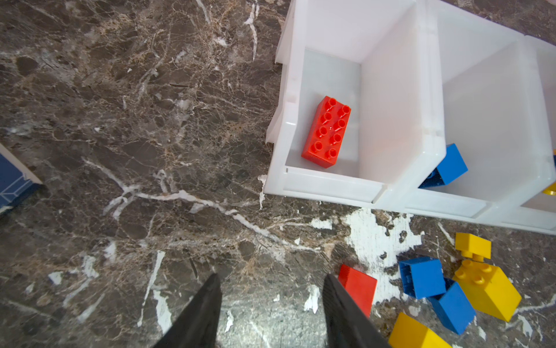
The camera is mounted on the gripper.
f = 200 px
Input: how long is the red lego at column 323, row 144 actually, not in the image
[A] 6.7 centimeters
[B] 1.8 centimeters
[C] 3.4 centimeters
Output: A
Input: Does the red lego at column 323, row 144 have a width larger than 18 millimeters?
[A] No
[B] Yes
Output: B
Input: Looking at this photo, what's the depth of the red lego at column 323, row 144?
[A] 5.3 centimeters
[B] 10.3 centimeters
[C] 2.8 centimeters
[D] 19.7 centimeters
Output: D
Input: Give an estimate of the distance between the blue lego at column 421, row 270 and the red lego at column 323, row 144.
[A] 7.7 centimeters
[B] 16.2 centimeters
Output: B
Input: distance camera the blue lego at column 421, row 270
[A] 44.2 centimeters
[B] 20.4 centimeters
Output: B
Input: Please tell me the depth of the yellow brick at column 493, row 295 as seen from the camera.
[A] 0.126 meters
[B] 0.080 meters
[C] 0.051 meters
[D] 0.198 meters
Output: D
